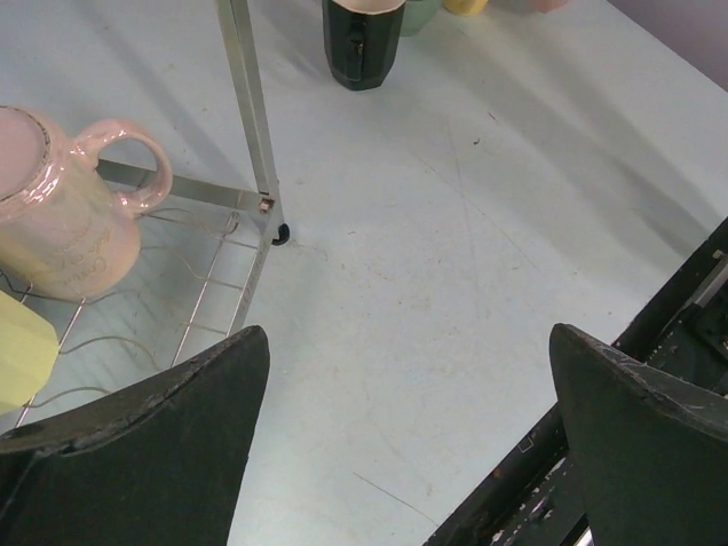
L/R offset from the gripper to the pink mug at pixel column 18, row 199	left: 21 cm
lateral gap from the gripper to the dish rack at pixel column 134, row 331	left: 23 cm
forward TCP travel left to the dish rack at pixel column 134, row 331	14 cm
